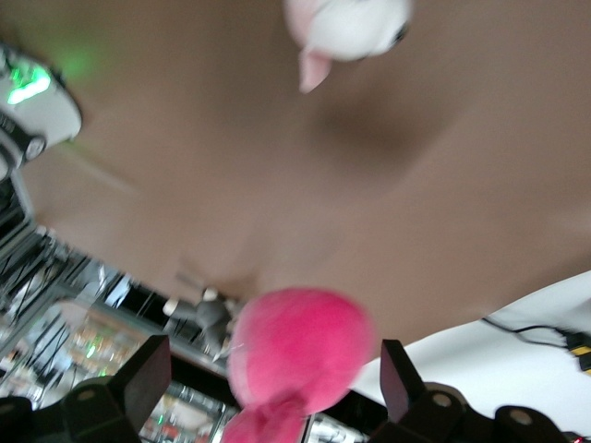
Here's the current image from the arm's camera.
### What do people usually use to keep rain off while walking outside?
An umbrella or a raincoat

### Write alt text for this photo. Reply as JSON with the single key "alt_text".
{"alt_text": "A fuzzy bright pink toy between dark gripper jaws, above a brown surface with a white and pink soft toy at the top edge"}

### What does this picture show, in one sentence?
It shows a robot gripper's view of soft toys on a brown surface, with a cluttered workspace in the background.

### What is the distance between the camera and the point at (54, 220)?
~1053 millimetres

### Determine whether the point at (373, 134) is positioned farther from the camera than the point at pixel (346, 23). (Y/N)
Y

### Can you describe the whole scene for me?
A bright pink plush toy sits between two dark gripper jaws over a brown surface, with a white and pink soft toy at the top and a grey object near the surface's edge. On the left is a white piece of equipment with a glowing green light. Beyond the surface there is a cluttered, blurry background with metal frames, and a white surface with a black cable is on the right.

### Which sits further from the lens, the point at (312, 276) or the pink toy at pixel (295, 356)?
the point at (312, 276)

